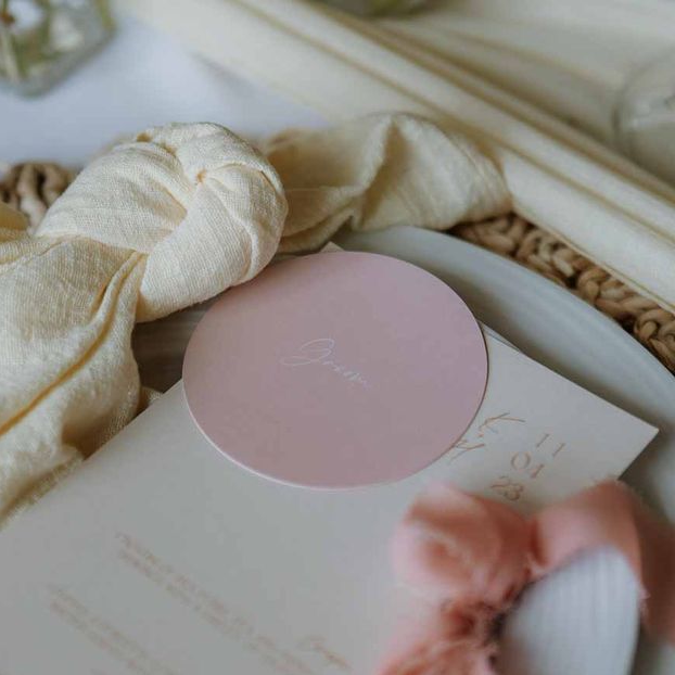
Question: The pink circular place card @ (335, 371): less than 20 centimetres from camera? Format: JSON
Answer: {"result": false}

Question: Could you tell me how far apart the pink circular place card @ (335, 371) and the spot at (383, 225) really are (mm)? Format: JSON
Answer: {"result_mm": 78}

